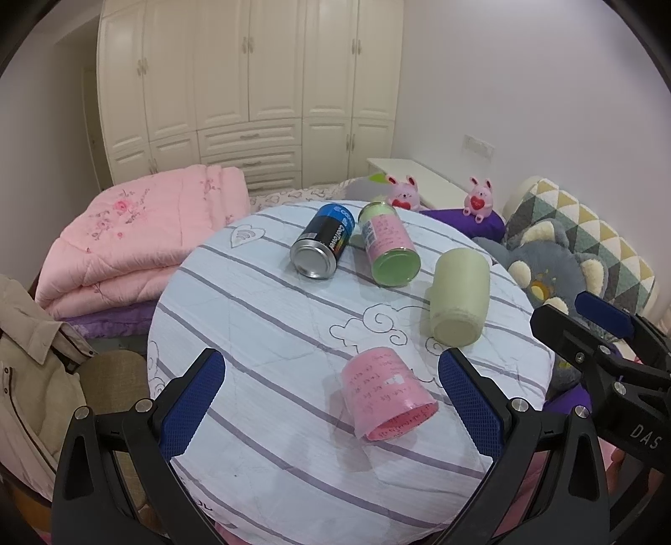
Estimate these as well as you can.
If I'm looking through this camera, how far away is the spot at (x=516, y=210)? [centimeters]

80 centimeters

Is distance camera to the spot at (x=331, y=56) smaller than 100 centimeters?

no

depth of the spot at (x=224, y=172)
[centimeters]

133 centimeters

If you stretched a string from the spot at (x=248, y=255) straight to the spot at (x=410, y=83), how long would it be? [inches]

76 inches

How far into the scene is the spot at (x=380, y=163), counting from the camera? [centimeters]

161 centimeters

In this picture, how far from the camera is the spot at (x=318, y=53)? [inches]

52 inches

